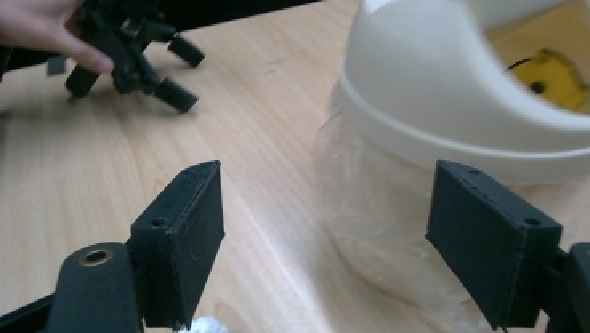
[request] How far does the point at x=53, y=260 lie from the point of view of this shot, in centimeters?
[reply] Roughly 24.8 cm from the viewpoint.
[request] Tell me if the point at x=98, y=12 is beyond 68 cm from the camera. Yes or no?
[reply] no
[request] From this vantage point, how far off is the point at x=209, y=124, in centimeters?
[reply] Roughly 35.9 cm.
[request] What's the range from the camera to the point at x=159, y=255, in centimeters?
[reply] Depth: 6.9 cm.
